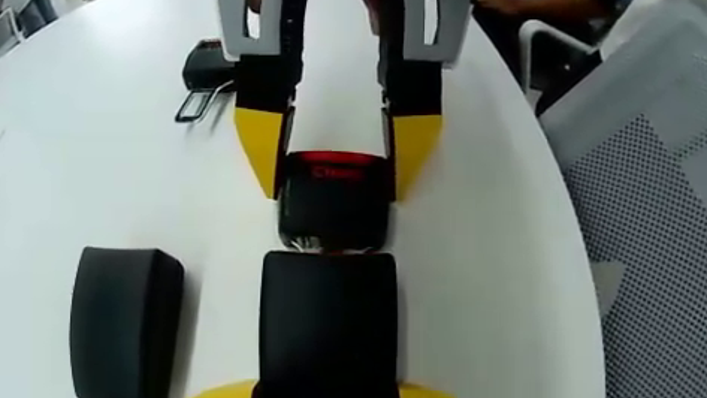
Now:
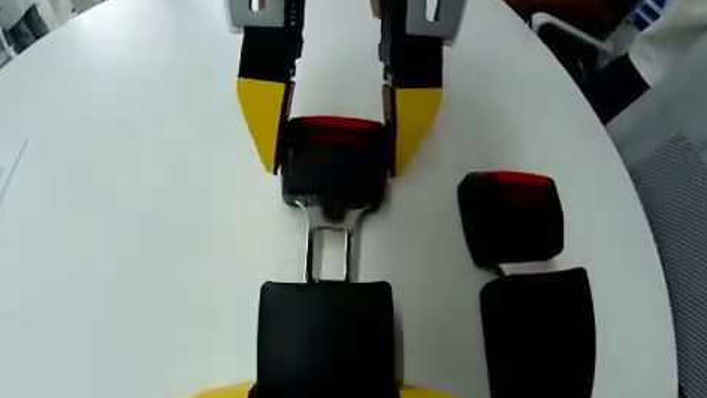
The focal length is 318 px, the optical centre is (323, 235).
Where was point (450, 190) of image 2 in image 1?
hidden
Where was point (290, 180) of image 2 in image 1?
moved
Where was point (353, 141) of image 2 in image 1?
moved
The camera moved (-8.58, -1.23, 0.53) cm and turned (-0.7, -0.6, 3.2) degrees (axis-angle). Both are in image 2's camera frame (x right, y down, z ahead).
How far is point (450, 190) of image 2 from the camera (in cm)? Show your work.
In image 1: hidden, so can't triangulate
Depth by eye ~ 16.4 cm
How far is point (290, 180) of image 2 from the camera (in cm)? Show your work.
In image 1: it moved, so can't triangulate
Depth by eye ~ 14.2 cm
